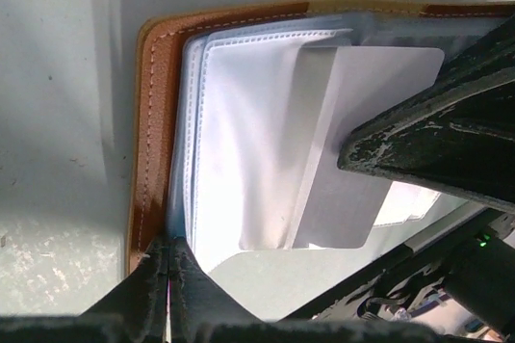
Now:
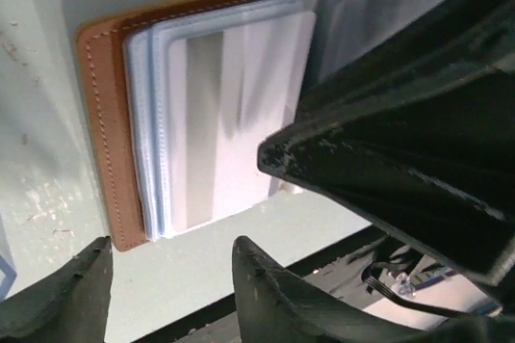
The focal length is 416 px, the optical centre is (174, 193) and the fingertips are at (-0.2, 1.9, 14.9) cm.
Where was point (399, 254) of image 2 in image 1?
[396, 290]
